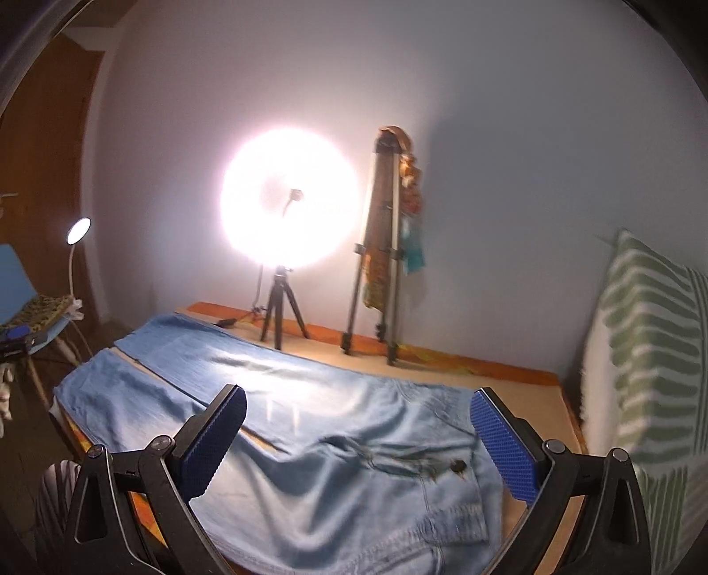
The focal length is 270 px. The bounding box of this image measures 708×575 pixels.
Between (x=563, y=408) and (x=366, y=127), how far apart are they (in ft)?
2.545

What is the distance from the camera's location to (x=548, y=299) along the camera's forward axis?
58.4 centimetres

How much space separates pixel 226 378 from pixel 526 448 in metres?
0.528

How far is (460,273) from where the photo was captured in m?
0.635

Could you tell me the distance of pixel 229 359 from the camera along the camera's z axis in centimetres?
53.8

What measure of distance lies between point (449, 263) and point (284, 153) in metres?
0.508

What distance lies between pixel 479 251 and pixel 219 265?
763 mm

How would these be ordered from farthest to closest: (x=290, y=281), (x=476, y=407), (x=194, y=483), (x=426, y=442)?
(x=290, y=281) > (x=426, y=442) > (x=476, y=407) > (x=194, y=483)

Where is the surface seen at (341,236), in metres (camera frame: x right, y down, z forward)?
(-0.036, -0.169, 0.684)

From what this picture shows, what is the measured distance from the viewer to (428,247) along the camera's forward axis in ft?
2.095

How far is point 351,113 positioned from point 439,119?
0.213m

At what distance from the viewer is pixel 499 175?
1.744 ft

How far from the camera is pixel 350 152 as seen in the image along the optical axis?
59.5cm

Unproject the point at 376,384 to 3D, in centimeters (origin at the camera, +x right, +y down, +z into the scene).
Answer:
(3.8, 15.3, 50.6)

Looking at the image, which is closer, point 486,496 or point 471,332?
point 486,496

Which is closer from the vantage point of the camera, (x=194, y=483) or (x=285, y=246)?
(x=194, y=483)

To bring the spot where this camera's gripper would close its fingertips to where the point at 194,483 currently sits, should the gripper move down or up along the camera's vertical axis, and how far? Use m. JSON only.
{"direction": "down", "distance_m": 0.019}

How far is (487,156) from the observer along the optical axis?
1.721 ft

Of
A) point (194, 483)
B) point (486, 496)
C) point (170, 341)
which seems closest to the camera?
point (194, 483)

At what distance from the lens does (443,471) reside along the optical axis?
12.32 inches

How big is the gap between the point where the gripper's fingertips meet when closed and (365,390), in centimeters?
37.5

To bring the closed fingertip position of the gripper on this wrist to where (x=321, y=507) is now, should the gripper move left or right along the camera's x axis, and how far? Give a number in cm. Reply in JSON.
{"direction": "left", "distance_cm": 4.3}

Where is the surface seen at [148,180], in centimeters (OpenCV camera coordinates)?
(-81.8, -48.6, 77.2)

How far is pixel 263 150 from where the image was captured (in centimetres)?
63.4

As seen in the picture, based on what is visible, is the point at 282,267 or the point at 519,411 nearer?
the point at 519,411

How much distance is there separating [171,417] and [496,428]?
19.27 inches

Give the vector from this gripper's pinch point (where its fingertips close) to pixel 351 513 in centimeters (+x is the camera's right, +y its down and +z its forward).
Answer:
(-0.7, 21.5, 13.0)
